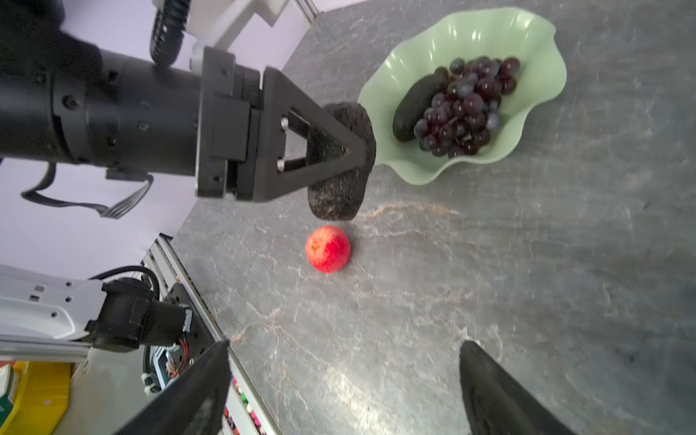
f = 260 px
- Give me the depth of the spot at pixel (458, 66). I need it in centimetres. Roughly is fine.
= 34
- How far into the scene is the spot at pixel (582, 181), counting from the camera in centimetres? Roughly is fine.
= 25
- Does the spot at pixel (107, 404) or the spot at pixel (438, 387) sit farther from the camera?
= spot at pixel (107, 404)
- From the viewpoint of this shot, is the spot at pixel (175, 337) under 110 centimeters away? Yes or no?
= Yes.
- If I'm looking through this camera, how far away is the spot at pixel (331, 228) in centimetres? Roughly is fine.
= 34
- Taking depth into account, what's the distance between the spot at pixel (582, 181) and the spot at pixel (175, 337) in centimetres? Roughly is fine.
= 58
